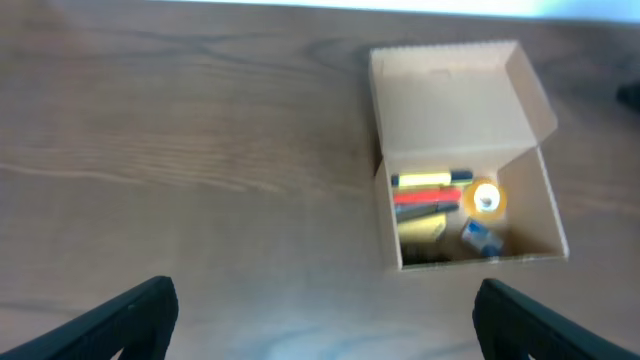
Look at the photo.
If someone blew on the yellow tape roll near column 483, row 195 from the side facing away from the middle of the photo, which way would it drift in the image, right or left?
Left
Swiping the yellow tape roll near column 483, row 195 toward the gripper: left or right, from the camera's view?
Left
